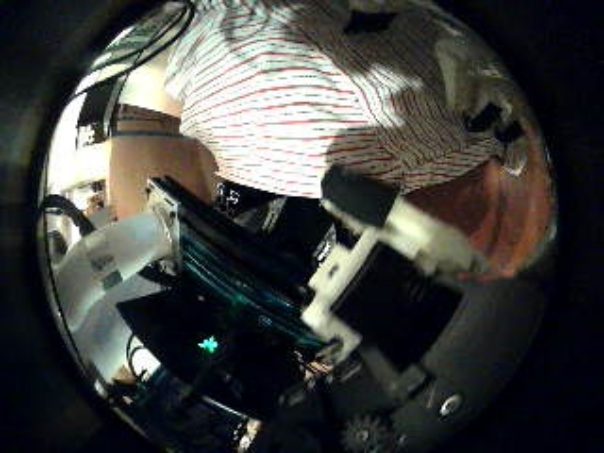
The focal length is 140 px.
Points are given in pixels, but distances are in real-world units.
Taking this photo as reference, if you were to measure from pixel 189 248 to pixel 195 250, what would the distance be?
0.016 m

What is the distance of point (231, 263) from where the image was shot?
19.3 cm

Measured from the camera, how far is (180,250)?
217mm

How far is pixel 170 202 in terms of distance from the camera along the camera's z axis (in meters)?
0.185

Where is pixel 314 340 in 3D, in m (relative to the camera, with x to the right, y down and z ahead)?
(0.032, 0.214, 0.210)

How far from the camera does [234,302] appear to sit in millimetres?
229

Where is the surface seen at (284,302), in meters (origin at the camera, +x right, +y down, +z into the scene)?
(-0.018, 0.118, 0.191)

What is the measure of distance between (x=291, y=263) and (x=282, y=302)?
6.2 centimetres

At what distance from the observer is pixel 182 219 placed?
194mm

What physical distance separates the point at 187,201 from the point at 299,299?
0.234m

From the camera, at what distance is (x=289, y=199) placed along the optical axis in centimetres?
53.2

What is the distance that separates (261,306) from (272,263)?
0.093 meters

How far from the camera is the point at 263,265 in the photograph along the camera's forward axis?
0.588ft

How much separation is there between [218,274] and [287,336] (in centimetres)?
17.4

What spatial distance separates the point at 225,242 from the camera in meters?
0.185

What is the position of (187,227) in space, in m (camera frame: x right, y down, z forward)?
(-0.176, 0.008, 0.195)

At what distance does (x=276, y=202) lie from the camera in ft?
1.797

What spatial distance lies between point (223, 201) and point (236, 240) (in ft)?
0.254
